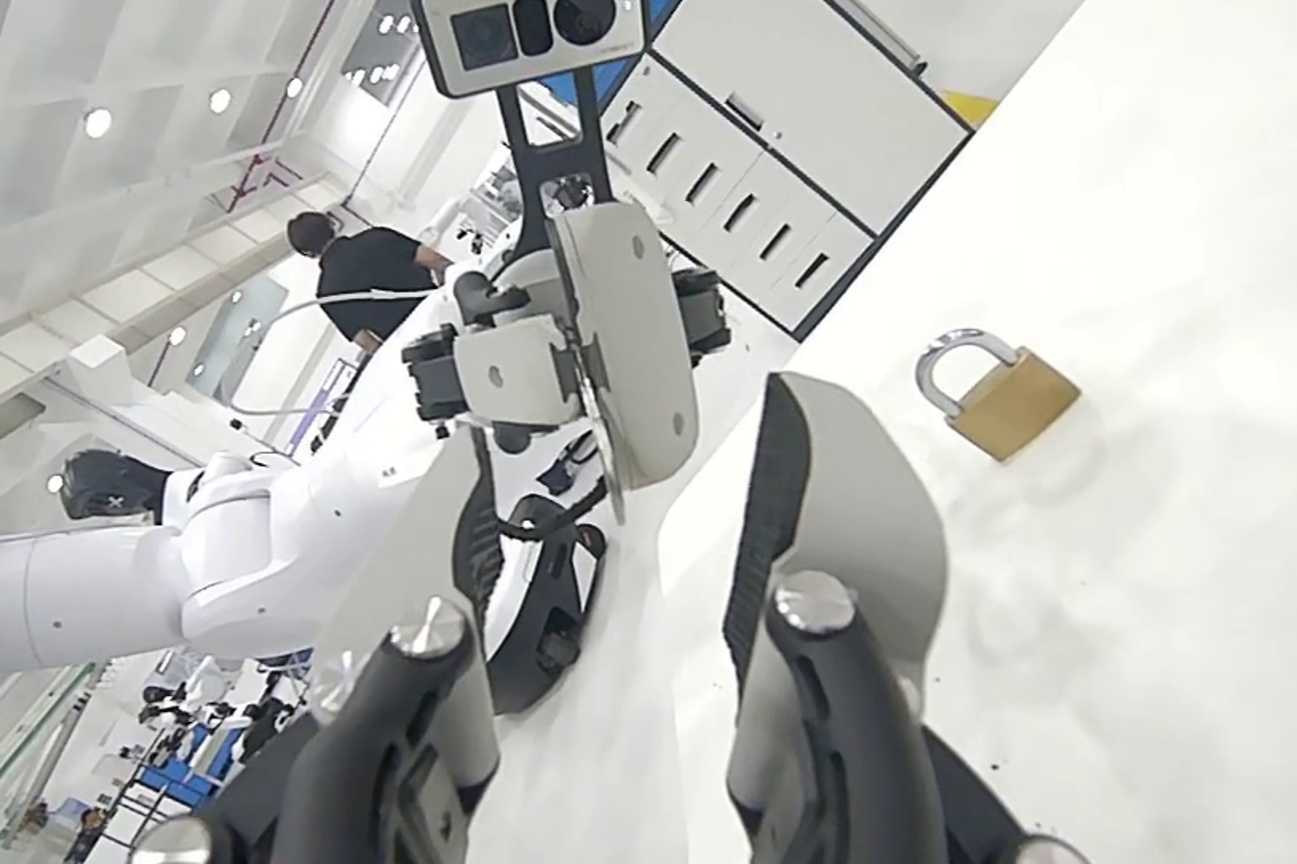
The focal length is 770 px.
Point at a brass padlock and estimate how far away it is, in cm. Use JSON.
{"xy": [1023, 393], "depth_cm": 31.0}
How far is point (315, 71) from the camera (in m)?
6.215
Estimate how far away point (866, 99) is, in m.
1.893
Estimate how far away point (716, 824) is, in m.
0.366
